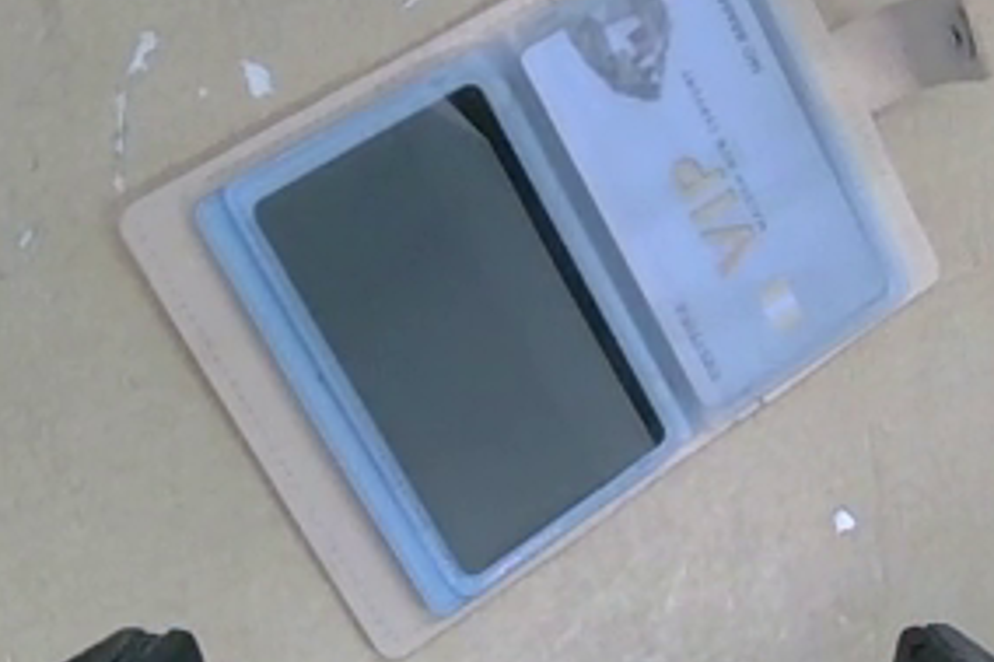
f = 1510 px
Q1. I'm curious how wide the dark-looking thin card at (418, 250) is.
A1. About 0.051 metres.

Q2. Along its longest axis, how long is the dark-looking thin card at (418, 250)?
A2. About 0.086 metres.

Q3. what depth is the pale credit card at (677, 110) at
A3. About 0.321 metres.

